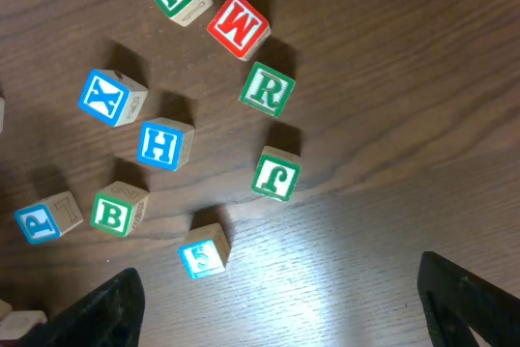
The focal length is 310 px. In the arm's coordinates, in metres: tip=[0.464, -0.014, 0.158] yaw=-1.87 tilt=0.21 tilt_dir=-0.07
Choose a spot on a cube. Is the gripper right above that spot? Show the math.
Cube: pixel (206, 248)
Spot straight below the gripper: (280, 178)
Offset right in the picture ~ -0.056 m
Offset up in the picture ~ -0.058 m
Picture right, in the arm's axes = (cos(yaw), sin(yaw)) = (cos(-1.87), sin(-1.87)) = (-0.295, -0.956)
Picture up, in the arm's axes = (-sin(yaw), cos(yaw)) = (0.956, -0.295)
Move = offset right * picture right + offset up * picture up = -0.056 * (-0.295, -0.956) + (-0.058) * (0.956, -0.295) = (-0.039, 0.071) m
Goal = tip + move = (0.464, -0.014) + (-0.039, 0.071) = (0.425, 0.057) m
Distance to move = sqrt((-0.039)**2 + 0.071**2) = 0.081 m
Lined up (within 0.02 m)? 0.081 >= 0.02, so no
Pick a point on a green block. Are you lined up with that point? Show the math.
Green block: pixel (268, 89)
Spot straight below the gripper: (280, 178)
Offset right in the picture ~ -0.009 m
Offset up in the picture ~ 0.062 m
Picture right, in the arm's axes = (cos(yaw), sin(yaw)) = (cos(-1.87), sin(-1.87)) = (-0.295, -0.956)
Picture up, in the arm's axes = (-sin(yaw), cos(yaw)) = (0.956, -0.295)
Move = offset right * picture right + offset up * picture up = -0.009 * (-0.295, -0.956) + 0.062 * (0.956, -0.295) = (0.062, -0.010) m
Goal = tip + move = (0.464, -0.014) + (0.062, -0.010) = (0.526, -0.024) m
Distance to move = sqrt(0.062**2 + (-0.010)**2) = 0.063 m
Lined up (within 0.02 m)? 0.063 >= 0.02, so no
